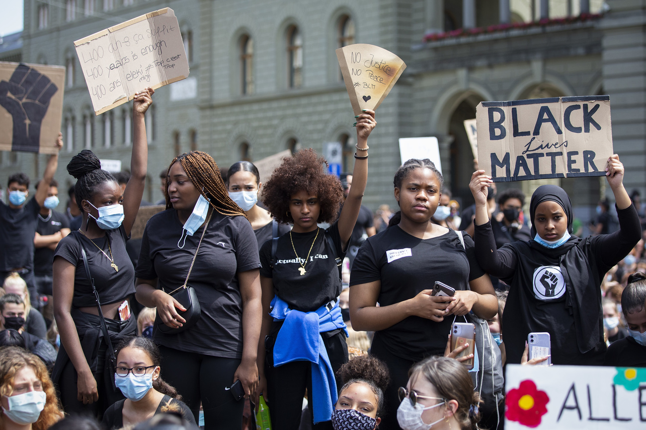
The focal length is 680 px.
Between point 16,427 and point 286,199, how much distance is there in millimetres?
2082

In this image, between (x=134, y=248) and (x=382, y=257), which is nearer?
(x=382, y=257)

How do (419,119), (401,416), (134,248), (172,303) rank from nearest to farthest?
1. (401,416)
2. (172,303)
3. (134,248)
4. (419,119)

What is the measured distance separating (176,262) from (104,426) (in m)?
0.98

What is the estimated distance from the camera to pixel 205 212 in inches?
160

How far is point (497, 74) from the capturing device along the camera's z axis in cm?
2227

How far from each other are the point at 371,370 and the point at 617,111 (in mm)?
16678

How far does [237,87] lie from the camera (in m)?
30.7

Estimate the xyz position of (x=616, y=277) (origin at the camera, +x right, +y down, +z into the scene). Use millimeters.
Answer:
(4215, 894, 9680)

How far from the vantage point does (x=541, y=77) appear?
21062 mm

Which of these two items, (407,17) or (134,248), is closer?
(134,248)

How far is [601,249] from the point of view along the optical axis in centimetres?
383

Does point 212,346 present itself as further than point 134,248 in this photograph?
No

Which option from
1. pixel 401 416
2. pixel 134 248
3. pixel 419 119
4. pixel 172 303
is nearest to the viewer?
pixel 401 416

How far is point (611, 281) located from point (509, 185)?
1525 cm

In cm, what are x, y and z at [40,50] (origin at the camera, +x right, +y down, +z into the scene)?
(-1758, -1020, 4194)

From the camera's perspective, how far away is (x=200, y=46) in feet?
104

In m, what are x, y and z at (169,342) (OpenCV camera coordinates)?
(-0.90, 0.75, 3.95)

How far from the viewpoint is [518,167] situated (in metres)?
4.34

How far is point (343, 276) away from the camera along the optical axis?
7.69m

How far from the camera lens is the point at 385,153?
951 inches

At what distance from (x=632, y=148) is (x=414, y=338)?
16544 millimetres

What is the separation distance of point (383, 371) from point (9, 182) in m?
5.72
